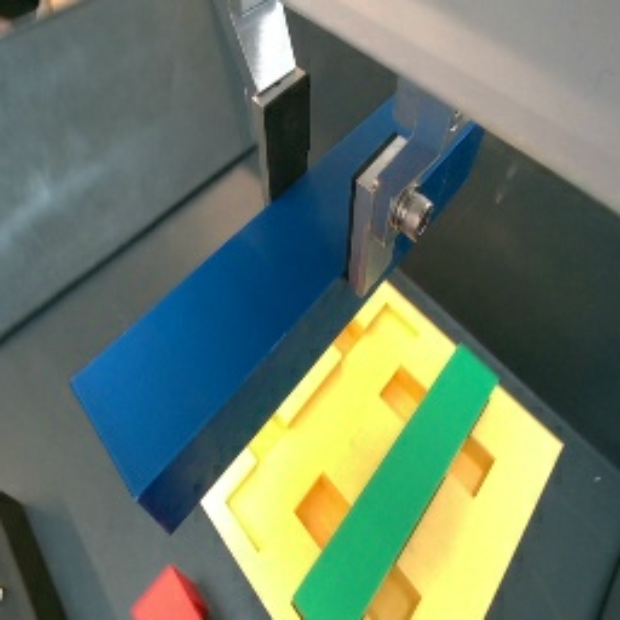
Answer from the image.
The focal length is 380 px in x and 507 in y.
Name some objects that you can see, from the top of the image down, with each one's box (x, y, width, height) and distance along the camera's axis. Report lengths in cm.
- black plastic part: [264, 75, 46, 124]; 14.1 cm
- yellow board with slots: [203, 283, 359, 337]; 29.7 cm
- green rectangular block: [293, 346, 206, 274]; 24.1 cm

